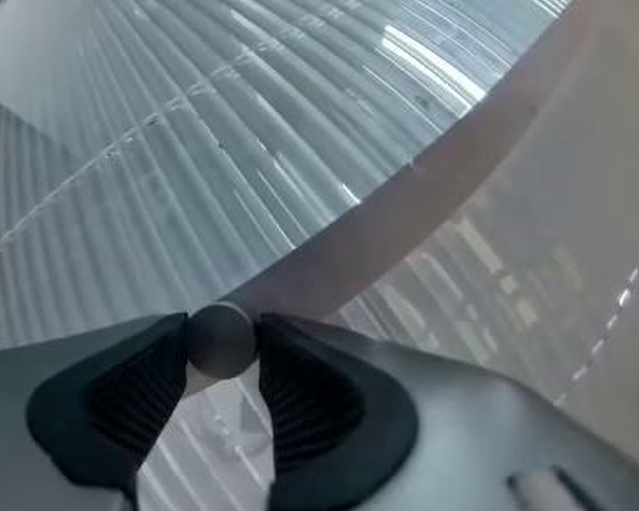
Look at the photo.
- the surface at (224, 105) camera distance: 16.4 centimeters
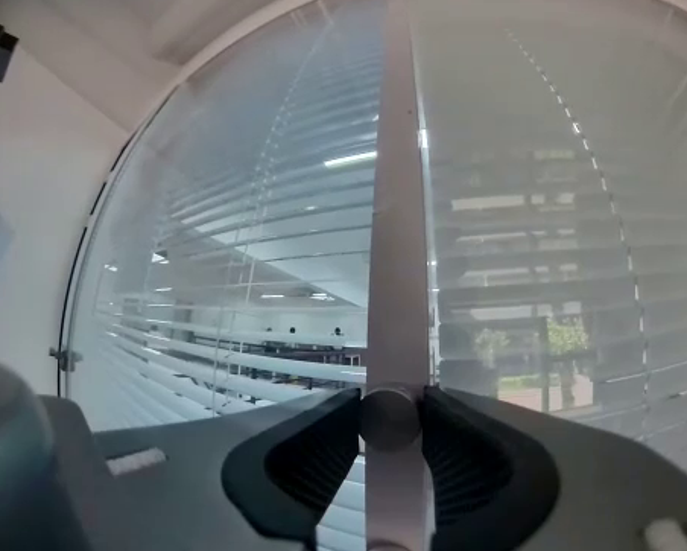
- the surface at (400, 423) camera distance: 10.8 centimeters
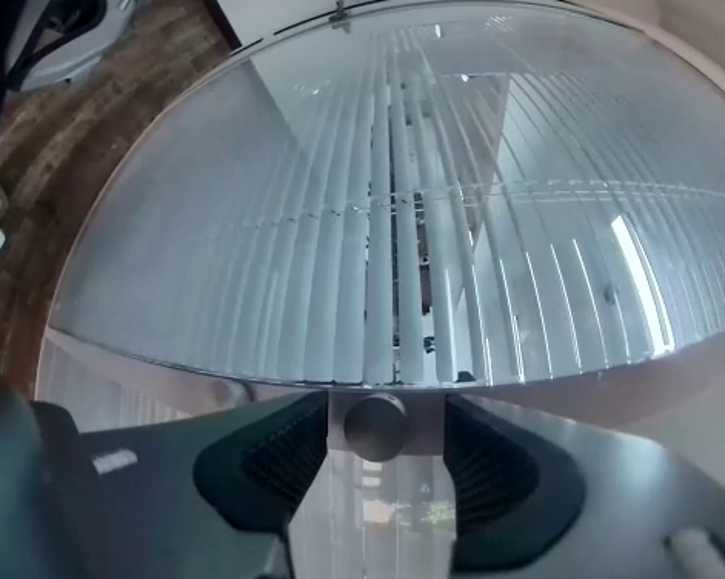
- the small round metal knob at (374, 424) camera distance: 9.8 centimeters
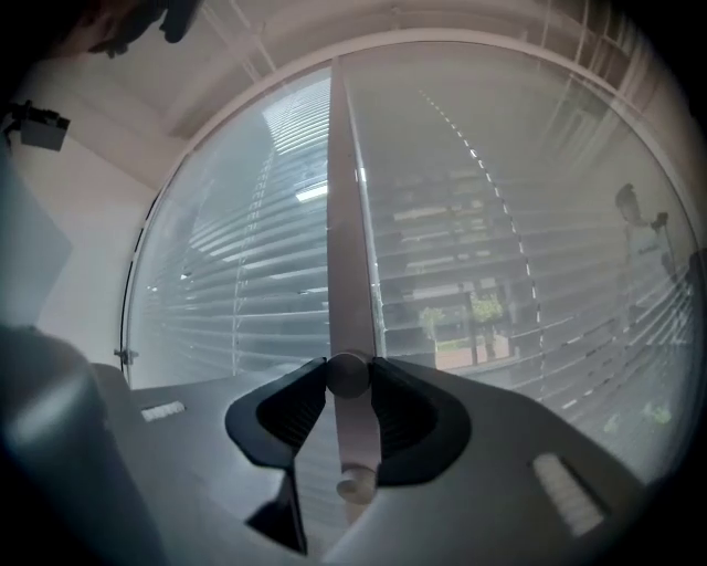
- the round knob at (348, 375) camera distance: 10.0 centimeters
